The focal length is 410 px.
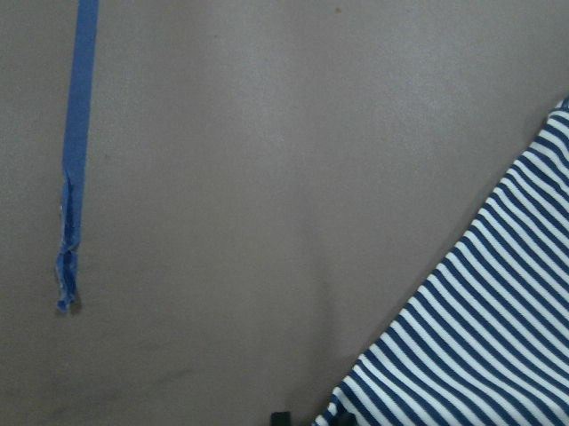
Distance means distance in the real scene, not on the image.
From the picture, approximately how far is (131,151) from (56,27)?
7.6cm

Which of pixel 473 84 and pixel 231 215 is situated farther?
pixel 473 84

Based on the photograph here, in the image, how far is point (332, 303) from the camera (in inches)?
6.70

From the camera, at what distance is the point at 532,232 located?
0.596 ft

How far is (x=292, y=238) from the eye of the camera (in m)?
0.176

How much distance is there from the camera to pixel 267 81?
0.637ft

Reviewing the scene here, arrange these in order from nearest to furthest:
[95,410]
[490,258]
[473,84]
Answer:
[95,410] → [490,258] → [473,84]

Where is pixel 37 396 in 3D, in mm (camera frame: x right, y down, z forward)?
(-94, 69, 156)

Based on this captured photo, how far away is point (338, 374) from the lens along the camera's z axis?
16.3cm

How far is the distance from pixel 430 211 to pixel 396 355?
6.3cm

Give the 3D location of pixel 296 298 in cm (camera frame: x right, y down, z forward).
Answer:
(0.5, 3.4, 17.0)

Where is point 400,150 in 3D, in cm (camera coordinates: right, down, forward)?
(5.3, -3.0, 18.9)

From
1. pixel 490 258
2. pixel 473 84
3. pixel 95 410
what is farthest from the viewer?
pixel 473 84

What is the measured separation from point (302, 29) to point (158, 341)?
0.517 feet

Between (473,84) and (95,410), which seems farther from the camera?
(473,84)

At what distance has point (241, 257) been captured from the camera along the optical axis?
6.81 inches

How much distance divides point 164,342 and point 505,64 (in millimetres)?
204

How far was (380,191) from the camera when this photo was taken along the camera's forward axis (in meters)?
0.184

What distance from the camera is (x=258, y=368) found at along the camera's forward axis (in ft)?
0.532

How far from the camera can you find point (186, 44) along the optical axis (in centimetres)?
19.7

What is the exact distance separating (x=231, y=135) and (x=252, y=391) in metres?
0.108

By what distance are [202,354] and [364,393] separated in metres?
0.064
